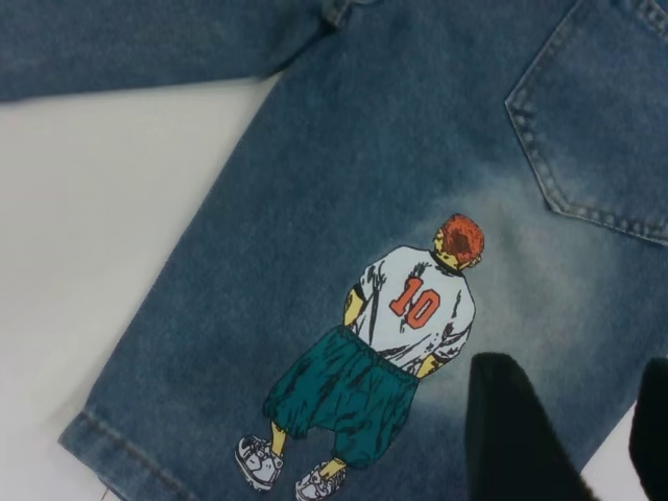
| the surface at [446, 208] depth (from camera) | 33.4 cm. |
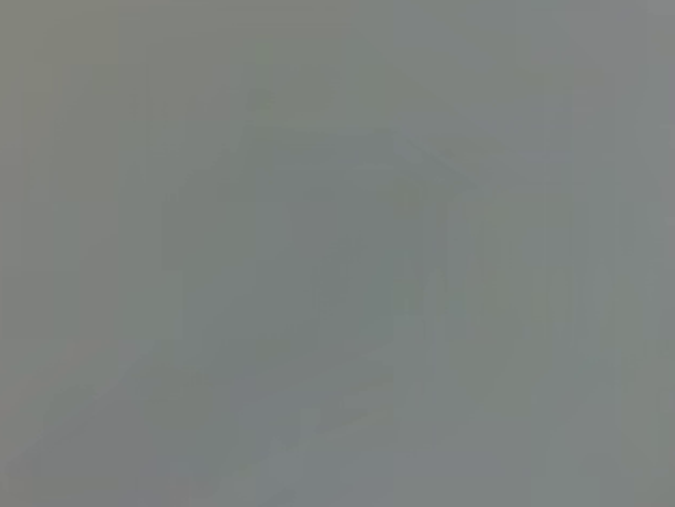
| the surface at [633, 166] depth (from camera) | 40.8 cm. |
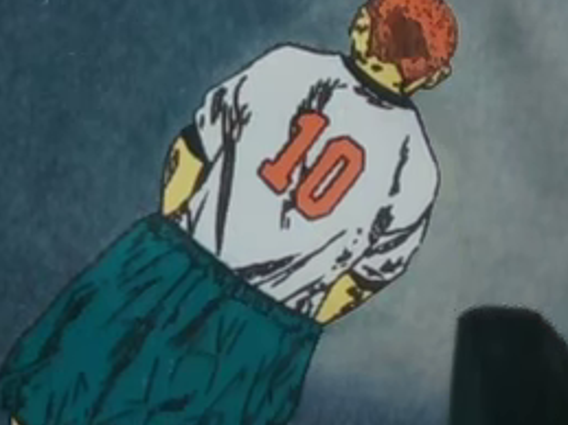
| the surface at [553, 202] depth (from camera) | 33.6 cm. |
